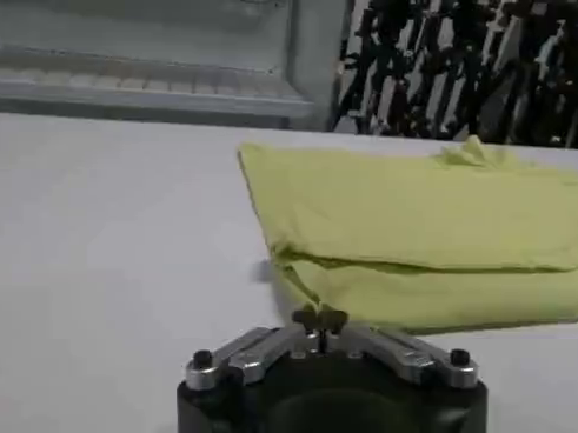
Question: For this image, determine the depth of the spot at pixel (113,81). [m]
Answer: 0.943 m.

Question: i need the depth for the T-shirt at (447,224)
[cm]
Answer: 36.4 cm.

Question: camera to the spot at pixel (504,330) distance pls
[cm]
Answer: 24.4 cm.

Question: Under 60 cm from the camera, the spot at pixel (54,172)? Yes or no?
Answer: Yes.

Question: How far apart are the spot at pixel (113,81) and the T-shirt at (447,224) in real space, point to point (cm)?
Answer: 88.0 cm.

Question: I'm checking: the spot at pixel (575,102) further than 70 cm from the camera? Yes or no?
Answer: Yes.

